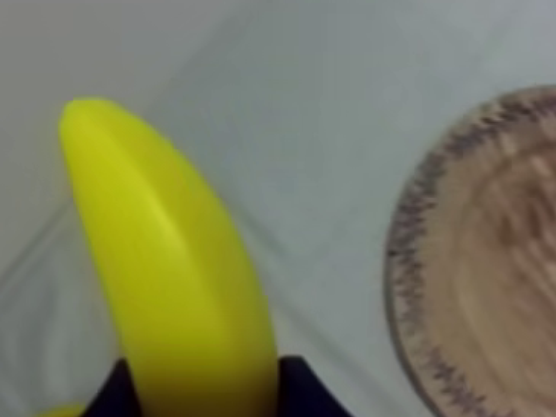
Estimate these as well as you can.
[request] What's the depth to the spot at pixel (54, 226)?
[reply] Seen from the camera, the spot at pixel (54, 226) lies at a depth of 59.1 centimeters.
[request] What's the depth to the spot at pixel (387, 154)?
[reply] Seen from the camera, the spot at pixel (387, 154) lies at a depth of 52.9 centimeters.
[request] What's the depth to the spot at pixel (520, 194)?
[reply] Seen from the camera, the spot at pixel (520, 194) lies at a depth of 48.2 centimeters.
[request] What's the depth to the spot at pixel (482, 69)?
[reply] Seen from the camera, the spot at pixel (482, 69) lies at a depth of 52.4 centimeters.
[request] What's the depth to the spot at pixel (169, 113)?
[reply] Seen from the camera, the spot at pixel (169, 113) lies at a depth of 59.3 centimeters.
[request] What's the depth to the spot at pixel (303, 67)?
[reply] Seen from the camera, the spot at pixel (303, 67) lies at a depth of 56.9 centimeters.
[request] What's the camera's distance to the spot at pixel (52, 29)?
[reply] The scene depth at the spot at pixel (52, 29) is 45.8 centimeters.
[request] How far is it from the spot at pixel (169, 113) over to the spot at pixel (482, 69)?
[reply] The straight-line distance between the spot at pixel (169, 113) and the spot at pixel (482, 69) is 31.5 centimeters.
